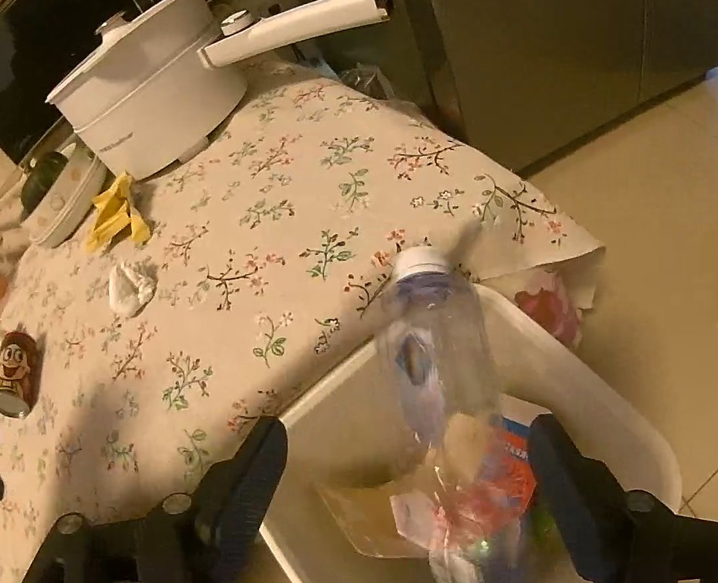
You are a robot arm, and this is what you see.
Pixel (517, 297) — depth, in inches? Answer in a sentence.
It's roughly 11.4in from the lens.
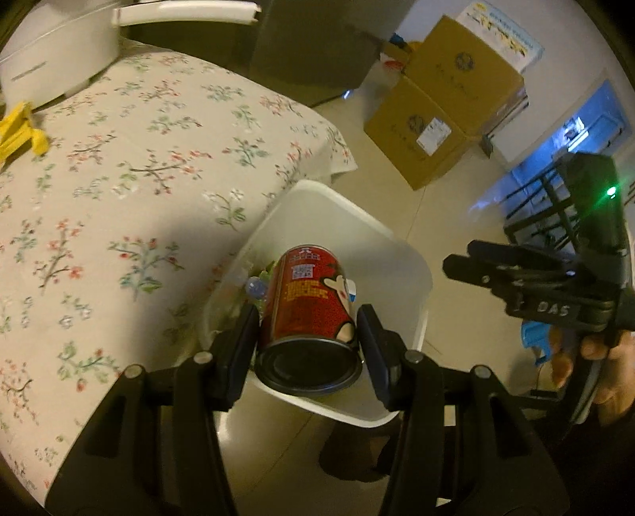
Pixel (287, 345) — depth, in inches? Answer in a sentence.
It's roughly 3.6in from the lens.
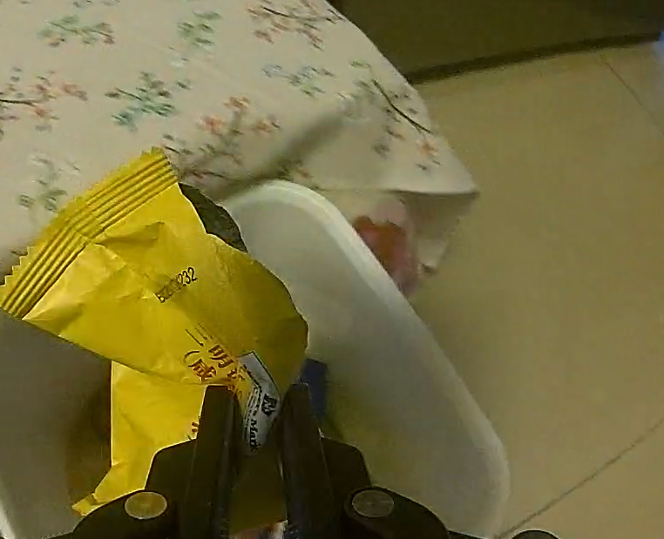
Pixel (99, 232) — depth, in inches? Answer in a sentence.
It's roughly 4.2in from the lens.
